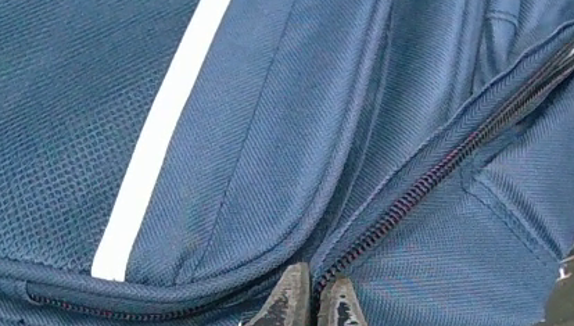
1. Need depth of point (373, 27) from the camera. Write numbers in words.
Nineteen centimetres.
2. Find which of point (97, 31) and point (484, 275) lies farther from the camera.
Point (97, 31).
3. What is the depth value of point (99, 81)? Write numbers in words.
Eighteen centimetres.
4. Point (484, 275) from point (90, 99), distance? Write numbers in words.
Twelve centimetres.
